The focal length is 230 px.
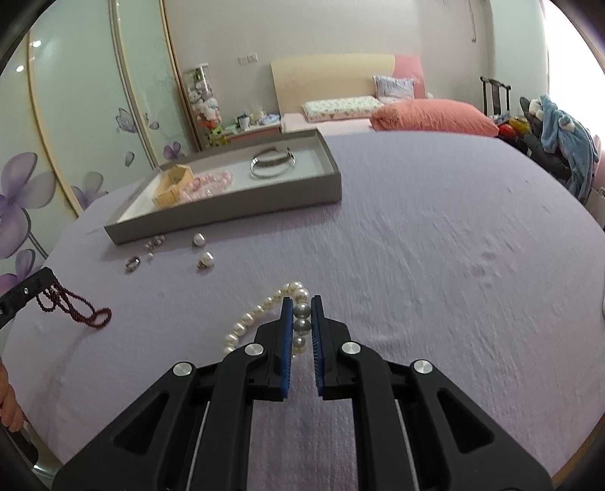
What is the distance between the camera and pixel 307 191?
0.234m

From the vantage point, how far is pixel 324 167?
30.5 centimetres

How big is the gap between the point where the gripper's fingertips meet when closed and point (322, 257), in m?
0.070

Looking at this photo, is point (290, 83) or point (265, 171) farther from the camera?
point (290, 83)

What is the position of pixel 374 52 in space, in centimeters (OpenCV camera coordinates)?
(68.8, -184.3, 158.0)

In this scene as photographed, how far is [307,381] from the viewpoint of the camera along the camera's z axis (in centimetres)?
12.0

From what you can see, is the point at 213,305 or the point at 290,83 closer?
the point at 213,305

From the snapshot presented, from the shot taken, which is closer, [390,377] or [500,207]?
[390,377]

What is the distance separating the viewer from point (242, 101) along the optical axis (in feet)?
6.108

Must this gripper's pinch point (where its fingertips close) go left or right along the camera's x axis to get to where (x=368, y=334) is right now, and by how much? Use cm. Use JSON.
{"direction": "right", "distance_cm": 4.1}

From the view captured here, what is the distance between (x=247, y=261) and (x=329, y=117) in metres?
1.736

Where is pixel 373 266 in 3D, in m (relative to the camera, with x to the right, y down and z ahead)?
(0.056, 0.016, 0.177)

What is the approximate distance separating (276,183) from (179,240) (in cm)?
13.0

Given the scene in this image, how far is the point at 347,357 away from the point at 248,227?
19.1 centimetres

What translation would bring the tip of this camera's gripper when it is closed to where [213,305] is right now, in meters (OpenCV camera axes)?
(-0.070, 0.011, 0.040)

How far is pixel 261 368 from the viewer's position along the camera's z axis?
0.068 metres

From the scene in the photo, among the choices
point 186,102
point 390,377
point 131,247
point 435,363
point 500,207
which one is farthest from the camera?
point 186,102

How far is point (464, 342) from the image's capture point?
0.115 m

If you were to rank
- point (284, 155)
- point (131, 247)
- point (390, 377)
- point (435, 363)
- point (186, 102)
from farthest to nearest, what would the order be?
point (186, 102) → point (284, 155) → point (131, 247) → point (435, 363) → point (390, 377)

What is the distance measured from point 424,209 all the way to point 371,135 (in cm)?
27.1

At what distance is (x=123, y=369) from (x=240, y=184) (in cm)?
27.4

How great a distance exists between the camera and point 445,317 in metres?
0.132

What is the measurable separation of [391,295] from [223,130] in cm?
221.3

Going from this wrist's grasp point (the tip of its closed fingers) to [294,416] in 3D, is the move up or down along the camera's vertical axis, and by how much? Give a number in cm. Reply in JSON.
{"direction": "down", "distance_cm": 5.9}

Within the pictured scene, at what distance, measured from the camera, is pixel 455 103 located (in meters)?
0.967

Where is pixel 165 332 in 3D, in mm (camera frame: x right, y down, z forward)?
(-109, 69, 154)

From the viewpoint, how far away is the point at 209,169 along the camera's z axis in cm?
39.2
